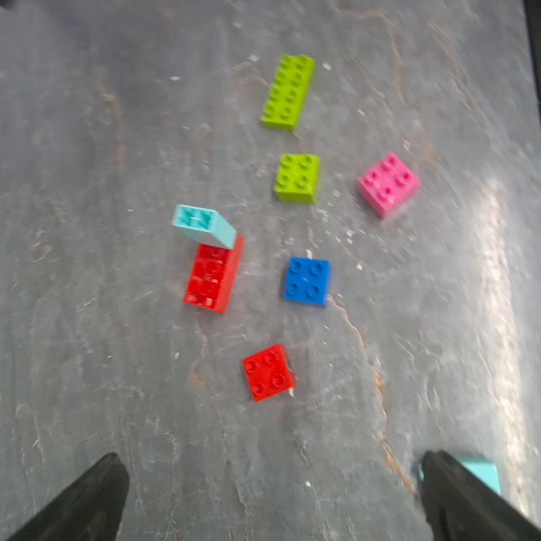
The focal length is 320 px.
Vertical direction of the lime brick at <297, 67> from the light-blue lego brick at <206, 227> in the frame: up
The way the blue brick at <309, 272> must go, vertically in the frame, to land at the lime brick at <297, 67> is up.
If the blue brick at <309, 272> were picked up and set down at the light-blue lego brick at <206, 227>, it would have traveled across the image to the left.
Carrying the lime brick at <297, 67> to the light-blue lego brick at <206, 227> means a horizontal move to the left in the frame.
